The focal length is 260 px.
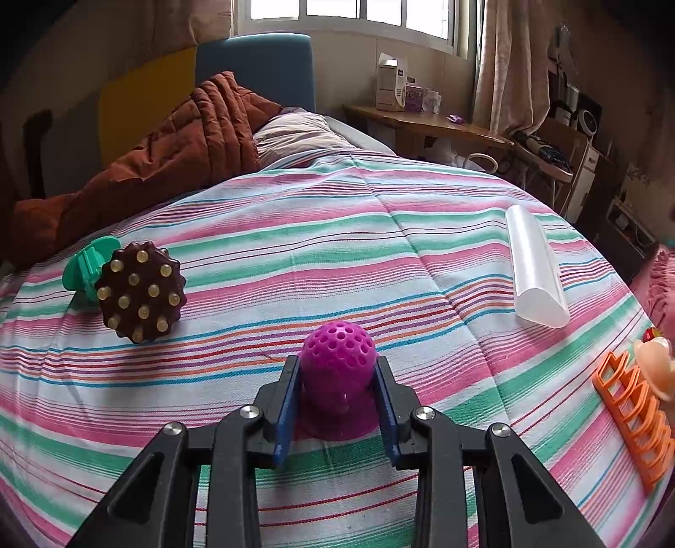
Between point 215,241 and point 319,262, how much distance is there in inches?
3.88

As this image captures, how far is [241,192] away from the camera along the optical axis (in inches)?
10.59

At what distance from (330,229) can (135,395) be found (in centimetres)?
19.6

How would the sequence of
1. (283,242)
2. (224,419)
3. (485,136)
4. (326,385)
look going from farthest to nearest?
(485,136) → (283,242) → (326,385) → (224,419)

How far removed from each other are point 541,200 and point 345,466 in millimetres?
1882

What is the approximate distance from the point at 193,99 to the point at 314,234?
40.4cm

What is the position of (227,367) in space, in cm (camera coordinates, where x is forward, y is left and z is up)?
(13.0, 6.0, -4.0)

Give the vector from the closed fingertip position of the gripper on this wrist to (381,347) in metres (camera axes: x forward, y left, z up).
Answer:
(0.012, -0.024, 0.007)

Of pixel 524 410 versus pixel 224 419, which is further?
pixel 524 410

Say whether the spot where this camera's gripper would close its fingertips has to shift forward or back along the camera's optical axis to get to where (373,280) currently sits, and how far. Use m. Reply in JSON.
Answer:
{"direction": "forward", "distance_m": 0.050}

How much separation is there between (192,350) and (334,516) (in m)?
0.119

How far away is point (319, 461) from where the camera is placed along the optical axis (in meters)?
0.098

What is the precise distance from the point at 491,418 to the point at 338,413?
81mm

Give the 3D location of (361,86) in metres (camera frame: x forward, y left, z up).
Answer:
(0.874, -0.116, 0.930)

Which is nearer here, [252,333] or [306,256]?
[252,333]

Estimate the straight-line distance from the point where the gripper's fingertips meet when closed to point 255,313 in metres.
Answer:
0.064

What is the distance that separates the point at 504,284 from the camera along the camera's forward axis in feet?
0.571

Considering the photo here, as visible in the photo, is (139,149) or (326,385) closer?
(326,385)

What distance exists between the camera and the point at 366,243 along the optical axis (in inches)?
8.17

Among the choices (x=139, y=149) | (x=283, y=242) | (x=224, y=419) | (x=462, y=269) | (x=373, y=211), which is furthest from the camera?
(x=139, y=149)

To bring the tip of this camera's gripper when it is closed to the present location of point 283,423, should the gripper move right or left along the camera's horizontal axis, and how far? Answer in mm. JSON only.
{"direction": "left", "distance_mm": 18}

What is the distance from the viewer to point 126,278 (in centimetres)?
11.3

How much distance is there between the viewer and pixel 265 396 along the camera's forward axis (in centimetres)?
8.6

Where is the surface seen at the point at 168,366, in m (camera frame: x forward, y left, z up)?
(0.128, 0.100, -0.043)

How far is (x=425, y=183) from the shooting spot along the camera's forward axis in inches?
12.04

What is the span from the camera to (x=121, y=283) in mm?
111

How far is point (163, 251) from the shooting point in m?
0.138
